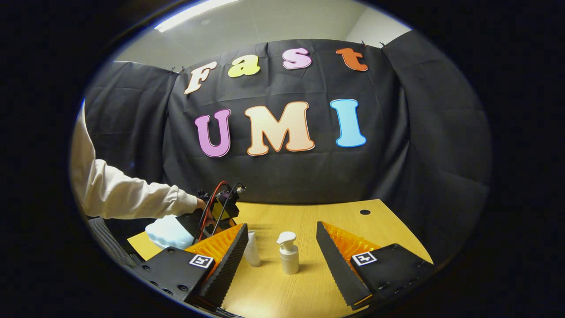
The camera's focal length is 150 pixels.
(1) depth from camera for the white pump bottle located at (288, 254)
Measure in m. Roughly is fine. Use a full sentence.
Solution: The estimated depth of the white pump bottle located at (288, 254) from the camera is 0.26 m.
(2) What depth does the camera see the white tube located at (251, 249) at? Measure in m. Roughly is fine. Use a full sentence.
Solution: The estimated depth of the white tube located at (251, 249) from the camera is 0.30 m.
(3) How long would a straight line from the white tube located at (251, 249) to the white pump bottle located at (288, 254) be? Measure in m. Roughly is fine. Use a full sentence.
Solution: The straight-line distance between the white tube located at (251, 249) and the white pump bottle located at (288, 254) is 0.11 m.
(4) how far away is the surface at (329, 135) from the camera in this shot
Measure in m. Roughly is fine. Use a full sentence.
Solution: Seen from the camera, the surface at (329, 135) lies at a depth of 0.69 m.
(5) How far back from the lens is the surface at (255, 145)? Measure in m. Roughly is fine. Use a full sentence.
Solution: In camera coordinates, the surface at (255, 145) has a depth of 0.75 m.
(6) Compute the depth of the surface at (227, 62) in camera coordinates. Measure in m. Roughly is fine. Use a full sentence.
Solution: In camera coordinates, the surface at (227, 62) has a depth of 0.79 m.
